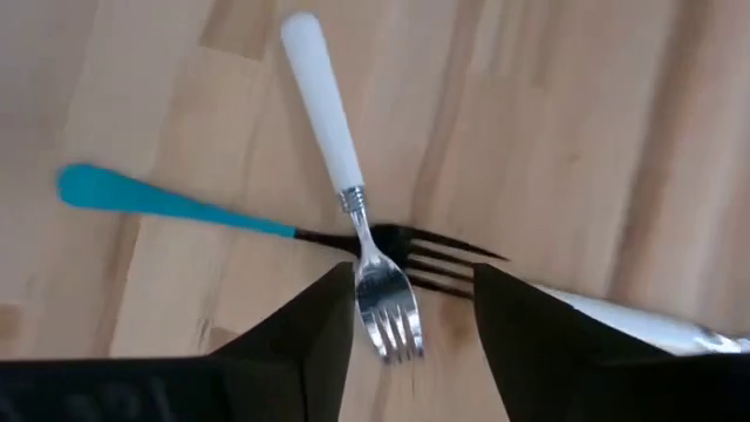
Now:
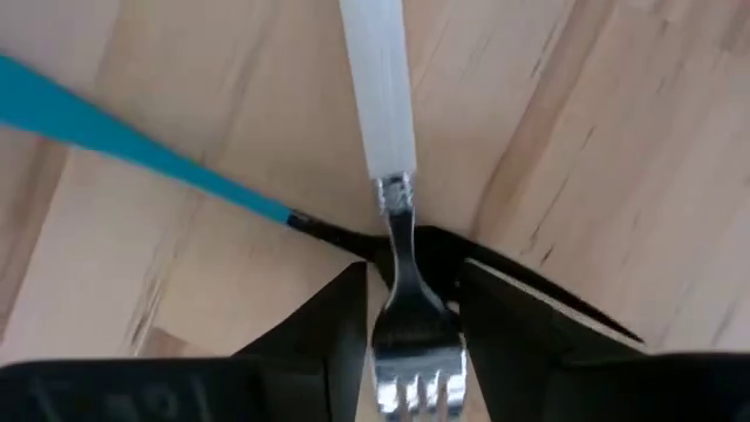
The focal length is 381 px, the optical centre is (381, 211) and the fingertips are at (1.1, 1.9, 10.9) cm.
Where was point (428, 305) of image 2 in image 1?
[386, 267]
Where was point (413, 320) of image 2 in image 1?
[377, 278]
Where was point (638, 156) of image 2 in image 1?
[501, 155]
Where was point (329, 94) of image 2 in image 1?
[306, 150]
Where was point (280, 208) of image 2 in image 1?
[287, 227]
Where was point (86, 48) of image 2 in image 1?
[146, 150]
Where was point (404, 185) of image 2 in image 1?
[356, 193]
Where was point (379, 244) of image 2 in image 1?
[354, 239]
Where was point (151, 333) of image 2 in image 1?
[212, 332]
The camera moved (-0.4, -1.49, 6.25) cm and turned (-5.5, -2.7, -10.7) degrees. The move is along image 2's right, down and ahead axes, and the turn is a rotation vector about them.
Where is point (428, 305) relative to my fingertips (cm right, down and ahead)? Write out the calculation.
In image 1: (386, 267)
Lens distortion: small
Corrected for the turn = (386, 267) rotated by (5.5, 2.7, 10.7) degrees = (397, 232)
Disparity in y = 232 - 305 = -73 px
Pixels from centre = 232 - 211 = 21 px
Depth = (focal length · move down - pixels from centre · move ahead) / disparity = (381 · (-1.49) - 21 · 6.25) / (-73) = (-567.69 - 131.25) / (-73) = -698.94 / (-73) = 9.6 cm
Right of the camera = (x - centre x) · depth / focal length = (428 - 381) · 9.6 / 381 = 1.2 cm
Down from the camera = (y - centre y) · depth / focal length = (305 - 211) · 9.6 / 381 = 2.4 cm
Offset = (right, down, depth) - fingertips = (1.2, 2.4, 9.6) - (1.1, 1.9, 10.9) = (0.1, 0.5, -1.3) cm
Between the fingers? yes
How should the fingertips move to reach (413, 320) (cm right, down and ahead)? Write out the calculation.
In image 1: (377, 278)
Lens distortion: small
Corrected for the turn = (377, 278) rotated by (5.5, 2.7, 10.7) degrees = (386, 241)
Disparity in y = 241 - 320 = -79 px
Pixels from centre = 241 - 211 = 30 px
Depth = (focal length · move down - pixels from centre · move ahead) / disparity = (381 · (-1.49) - 30 · 6.25) / (-79) = (-567.69 - 187.5) / (-79) = -755.19 / (-79) = 9.6 cm
Right of the camera = (x - centre x) · depth / focal length = (413 - 381) · 9.6 / 381 = 0.8 cm
Down from the camera = (y - centre y) · depth / focal length = (320 - 211) · 9.6 / 381 = 2.7 cm
Offset = (right, down, depth) - fingertips = (0.8, 2.7, 9.6) - (1.1, 1.9, 10.9) = (-0.3, 0.8, -1.3) cm
Between the fingers? yes
